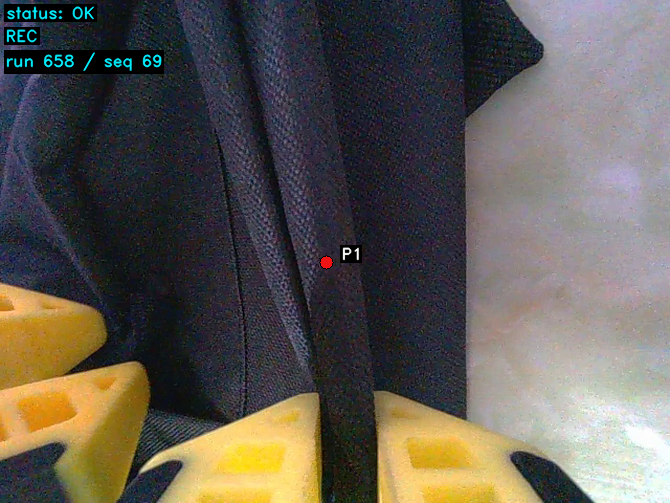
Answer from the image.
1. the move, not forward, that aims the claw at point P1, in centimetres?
left: 0.4, up: 3.8
